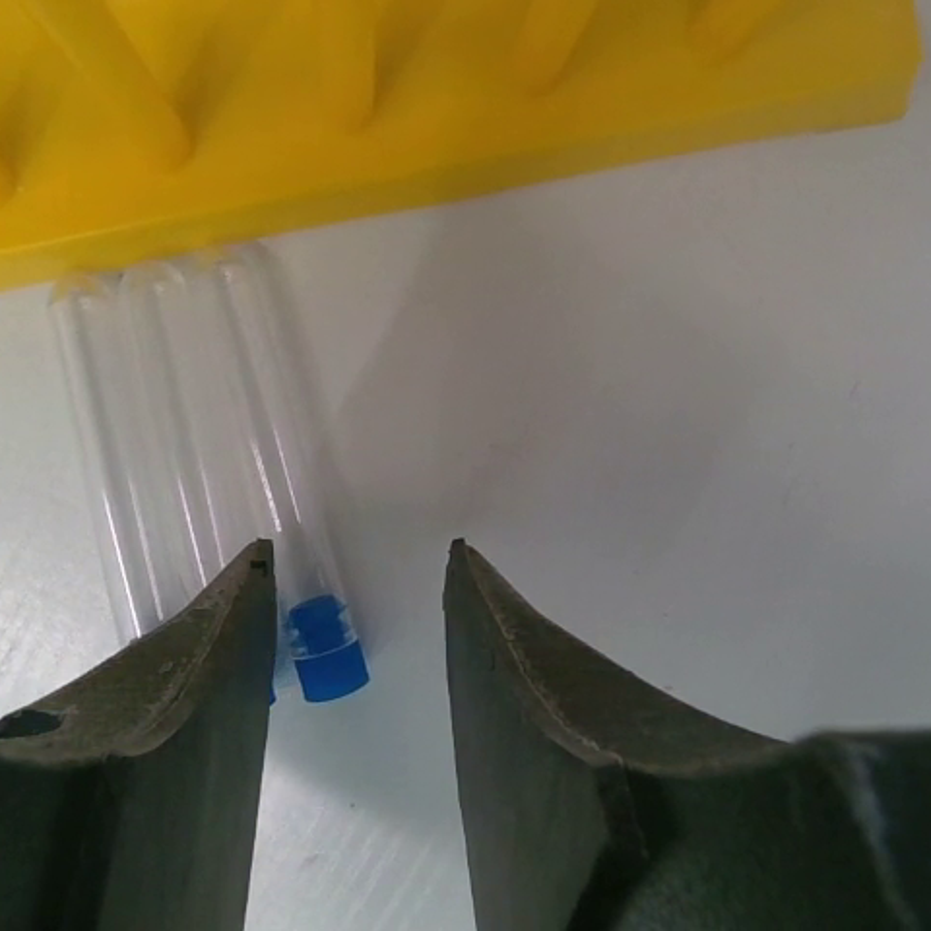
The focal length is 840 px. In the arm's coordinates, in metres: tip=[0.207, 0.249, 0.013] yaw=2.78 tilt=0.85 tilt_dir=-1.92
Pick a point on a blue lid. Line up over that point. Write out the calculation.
Blue lid: pixel (330, 670)
Spot straight below the gripper: (362, 551)
Offset right in the picture: about -0.005 m
Offset up in the picture: about -0.021 m
Picture right, in the arm's axes = (cos(yaw), sin(yaw)) = (cos(2.78), sin(2.78)) = (-0.935, 0.354)
Picture up, in the arm's axes = (-sin(yaw), cos(yaw)) = (-0.354, -0.935)
Move = offset right * picture right + offset up * picture up = -0.005 * (-0.935, 0.354) + (-0.021) * (-0.354, -0.935) = (0.012, 0.018) m
Goal = tip + move = (0.207, 0.249) + (0.012, 0.018) = (0.219, 0.267) m
Length of the move = sqrt(0.012^2 + 0.018^2) = 0.022 m
Lined up to begin with (within 0.02 m)? 0.022 >= 0.02, so no
